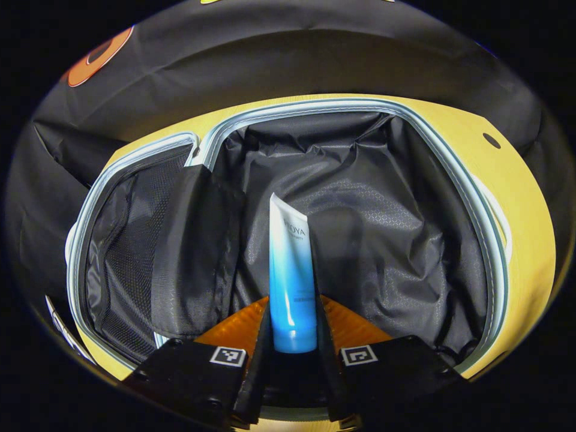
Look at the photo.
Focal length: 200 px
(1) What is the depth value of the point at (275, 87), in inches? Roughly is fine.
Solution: 12in
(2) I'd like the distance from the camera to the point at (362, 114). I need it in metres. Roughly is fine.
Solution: 0.18m
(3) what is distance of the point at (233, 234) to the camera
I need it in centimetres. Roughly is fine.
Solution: 17cm
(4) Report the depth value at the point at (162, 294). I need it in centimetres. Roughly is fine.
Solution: 10cm
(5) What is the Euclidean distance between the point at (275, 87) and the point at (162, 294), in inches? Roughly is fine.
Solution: 16in
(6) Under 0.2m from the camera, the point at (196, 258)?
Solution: yep
